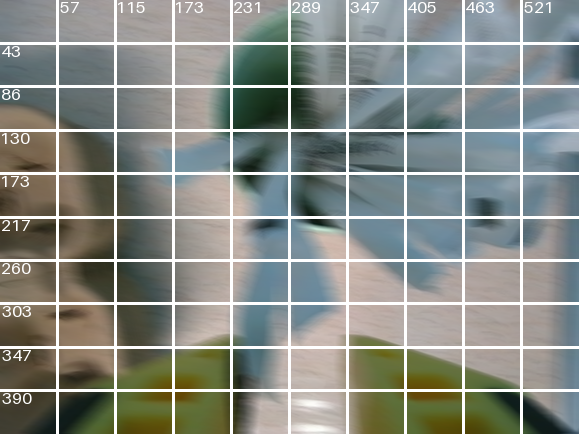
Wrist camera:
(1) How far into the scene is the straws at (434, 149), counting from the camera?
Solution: Approx. 5.0 inches.
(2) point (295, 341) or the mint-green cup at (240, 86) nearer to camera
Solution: The mint-green cup at (240, 86).
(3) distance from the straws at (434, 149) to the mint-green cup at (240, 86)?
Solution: Approx. 4.0 inches.
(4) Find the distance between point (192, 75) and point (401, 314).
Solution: Approx. 11.1 inches.
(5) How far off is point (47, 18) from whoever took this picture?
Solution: Approx. 12.0 inches.
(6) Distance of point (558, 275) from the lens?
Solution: Approx. 12.7 inches.
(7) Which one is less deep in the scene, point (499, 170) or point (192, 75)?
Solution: Point (499, 170).
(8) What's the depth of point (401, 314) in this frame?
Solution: Approx. 12.4 inches.
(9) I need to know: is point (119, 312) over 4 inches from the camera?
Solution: Yes.
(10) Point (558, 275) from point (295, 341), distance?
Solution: Approx. 9.8 inches.
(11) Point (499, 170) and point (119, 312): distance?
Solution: Approx. 8.7 inches.
